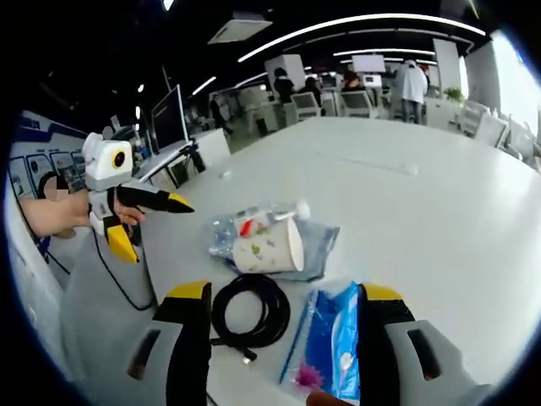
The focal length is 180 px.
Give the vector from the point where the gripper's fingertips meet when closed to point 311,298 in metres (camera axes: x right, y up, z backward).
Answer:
(0.027, -0.059, -0.072)

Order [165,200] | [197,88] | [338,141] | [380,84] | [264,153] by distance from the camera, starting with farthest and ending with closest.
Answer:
1. [197,88]
2. [380,84]
3. [264,153]
4. [338,141]
5. [165,200]

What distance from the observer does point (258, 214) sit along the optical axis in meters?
0.264

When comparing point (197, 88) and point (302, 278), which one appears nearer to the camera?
point (302, 278)

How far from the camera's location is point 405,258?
205 millimetres

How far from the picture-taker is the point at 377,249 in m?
0.234

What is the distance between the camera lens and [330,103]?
3.175 metres

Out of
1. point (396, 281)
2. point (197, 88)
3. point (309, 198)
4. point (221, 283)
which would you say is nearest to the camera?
point (396, 281)

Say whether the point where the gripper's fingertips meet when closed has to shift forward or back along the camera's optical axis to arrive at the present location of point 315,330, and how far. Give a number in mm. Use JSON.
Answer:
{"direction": "forward", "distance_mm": 36}

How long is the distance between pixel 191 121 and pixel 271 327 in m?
5.520

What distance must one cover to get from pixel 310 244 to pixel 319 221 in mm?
62

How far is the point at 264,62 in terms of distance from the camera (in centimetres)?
428.0

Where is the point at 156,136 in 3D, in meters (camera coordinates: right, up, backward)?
(-0.638, 0.361, -0.704)

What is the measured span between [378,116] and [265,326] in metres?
2.907

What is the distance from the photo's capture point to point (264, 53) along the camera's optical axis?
3.931m

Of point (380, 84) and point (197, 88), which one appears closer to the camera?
point (380, 84)

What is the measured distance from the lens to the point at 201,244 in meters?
0.342

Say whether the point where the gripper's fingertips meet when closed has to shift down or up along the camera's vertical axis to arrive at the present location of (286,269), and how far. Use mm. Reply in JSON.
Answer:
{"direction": "down", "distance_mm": 21}

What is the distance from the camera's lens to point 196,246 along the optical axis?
13.44 inches

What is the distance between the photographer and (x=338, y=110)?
10.455 ft

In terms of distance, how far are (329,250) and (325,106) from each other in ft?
12.389

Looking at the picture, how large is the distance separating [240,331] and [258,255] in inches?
4.21

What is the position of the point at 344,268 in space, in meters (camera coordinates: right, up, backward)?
(0.089, -0.086, -0.228)

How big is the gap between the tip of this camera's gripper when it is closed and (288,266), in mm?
76

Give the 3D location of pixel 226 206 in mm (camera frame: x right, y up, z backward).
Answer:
(-138, 0, -436)

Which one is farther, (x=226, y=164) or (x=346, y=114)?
(x=346, y=114)

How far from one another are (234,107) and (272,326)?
5.604 meters
